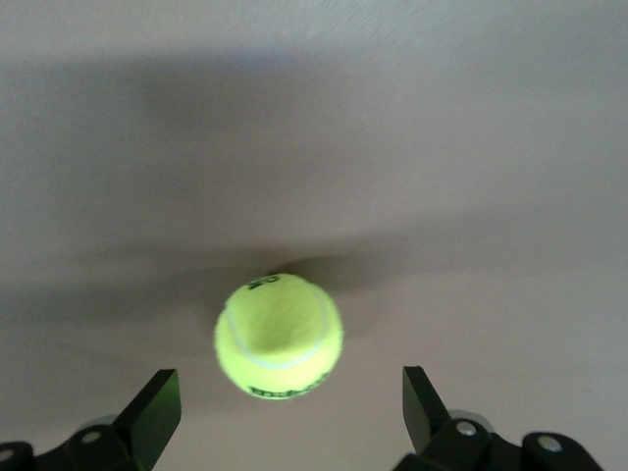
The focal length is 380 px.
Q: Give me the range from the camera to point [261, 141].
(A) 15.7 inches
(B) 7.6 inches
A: (B)
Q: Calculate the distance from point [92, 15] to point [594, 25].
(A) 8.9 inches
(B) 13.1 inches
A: (A)
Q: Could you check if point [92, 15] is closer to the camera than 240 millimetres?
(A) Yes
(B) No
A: (A)
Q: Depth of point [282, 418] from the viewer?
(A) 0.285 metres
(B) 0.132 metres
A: (A)
